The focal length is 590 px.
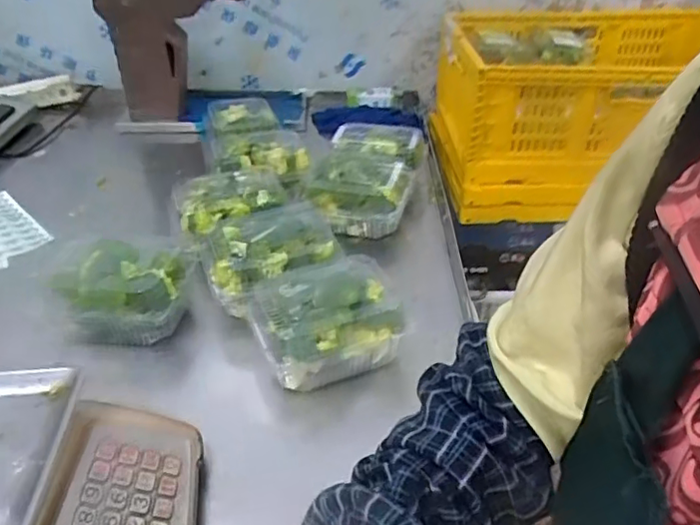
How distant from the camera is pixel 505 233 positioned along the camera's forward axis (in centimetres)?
116.8

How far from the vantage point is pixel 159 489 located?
518 mm

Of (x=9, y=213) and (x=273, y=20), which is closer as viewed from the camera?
(x=9, y=213)

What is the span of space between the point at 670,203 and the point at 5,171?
1.345 m

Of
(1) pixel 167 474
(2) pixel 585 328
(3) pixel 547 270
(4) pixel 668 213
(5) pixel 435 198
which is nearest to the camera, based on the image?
(4) pixel 668 213

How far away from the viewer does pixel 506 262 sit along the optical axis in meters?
1.180

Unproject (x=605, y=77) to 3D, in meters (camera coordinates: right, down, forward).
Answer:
(0.448, -0.325, 1.016)

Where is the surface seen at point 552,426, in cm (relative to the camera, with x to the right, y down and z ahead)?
(10.8, 8.7, 30.9)

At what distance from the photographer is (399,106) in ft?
4.196

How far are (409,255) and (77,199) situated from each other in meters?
0.755

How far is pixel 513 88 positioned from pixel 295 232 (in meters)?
0.518

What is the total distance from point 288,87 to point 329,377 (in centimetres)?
95.7

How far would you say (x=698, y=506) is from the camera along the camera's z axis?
20.1 cm

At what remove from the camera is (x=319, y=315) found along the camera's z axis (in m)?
0.640

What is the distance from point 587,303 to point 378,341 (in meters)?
0.414

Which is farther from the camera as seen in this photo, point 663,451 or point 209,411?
point 209,411

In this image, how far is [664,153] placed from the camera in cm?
23.1

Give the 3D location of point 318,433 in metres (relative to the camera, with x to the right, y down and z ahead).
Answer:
(-0.042, 0.227, 0.780)

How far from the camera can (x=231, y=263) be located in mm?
748

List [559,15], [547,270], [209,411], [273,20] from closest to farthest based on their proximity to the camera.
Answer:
[547,270] → [209,411] → [273,20] → [559,15]

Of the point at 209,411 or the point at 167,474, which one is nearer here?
the point at 167,474

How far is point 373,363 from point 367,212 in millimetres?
286

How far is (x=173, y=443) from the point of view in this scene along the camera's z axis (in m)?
0.560
